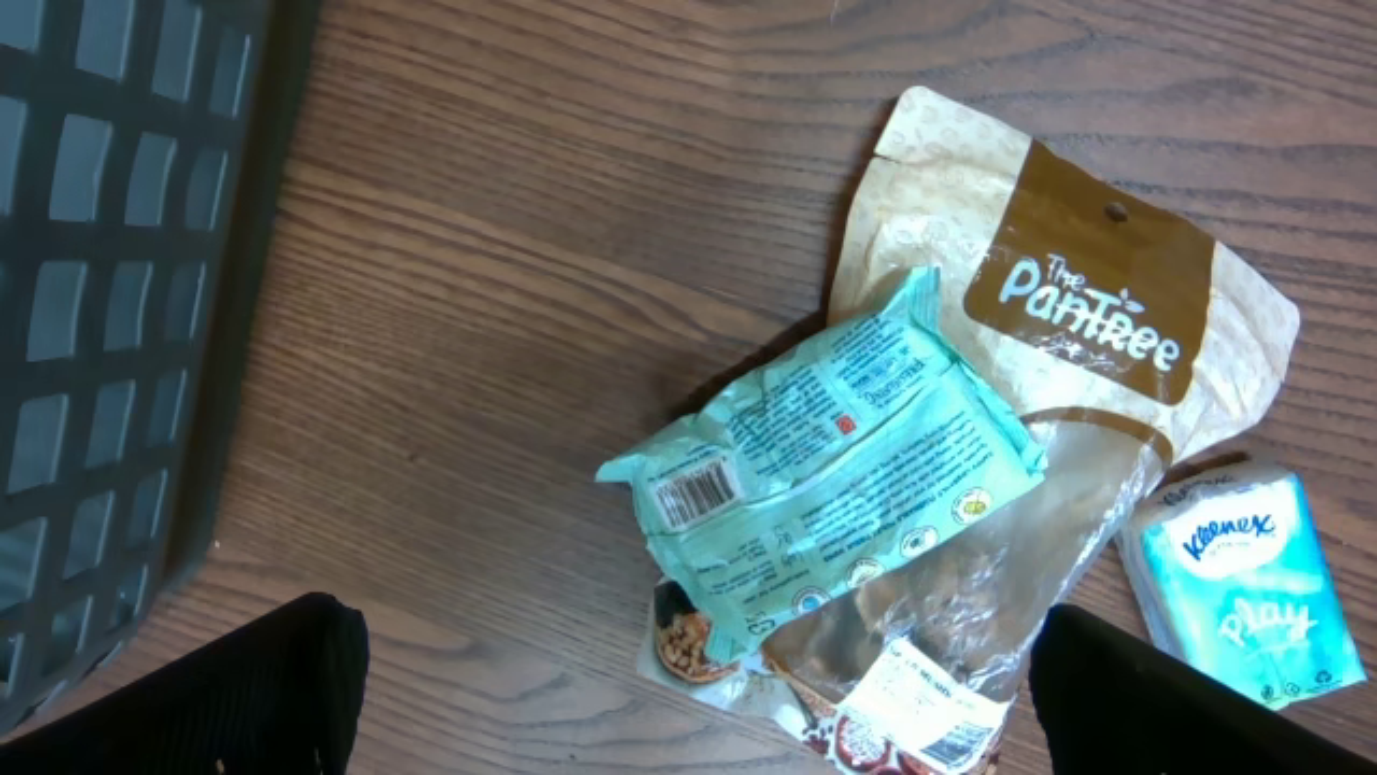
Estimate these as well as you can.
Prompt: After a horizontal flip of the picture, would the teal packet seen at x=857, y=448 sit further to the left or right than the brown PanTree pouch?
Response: right

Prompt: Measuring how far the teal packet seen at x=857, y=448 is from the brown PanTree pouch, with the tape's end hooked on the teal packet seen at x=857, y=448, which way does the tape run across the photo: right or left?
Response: right

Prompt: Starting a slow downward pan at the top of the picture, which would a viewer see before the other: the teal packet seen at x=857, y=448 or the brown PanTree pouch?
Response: the brown PanTree pouch

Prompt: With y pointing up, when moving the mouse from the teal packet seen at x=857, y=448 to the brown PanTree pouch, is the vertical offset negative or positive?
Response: positive

